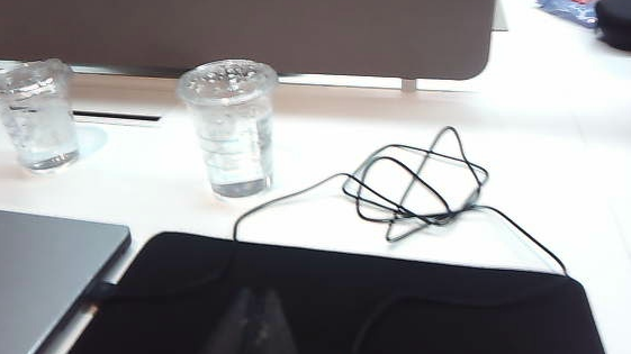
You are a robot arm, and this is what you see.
Left of the end effector or right of it, where's the coffee cup? Answer in a sentence.
=> Horizontally, the coffee cup is offset from the gripper to the left.
How far is the laptop from where the picture was taken? Use a full sentence.
=> The distance between the camera and the laptop comes out to 40.7 cm.
Which direction and how far sideways to align the fingertips with the laptop? Answer in a sentence.
=> Relative to the jaws, the side-to-side position of the laptop is 23.2 cm left.
How far is the coffee cup in front of your fingers, counting only the direction they point? Answer in a sentence.
=> Measured along the approach axis, the fingertips are short of the coffee cup by 32.5 cm.
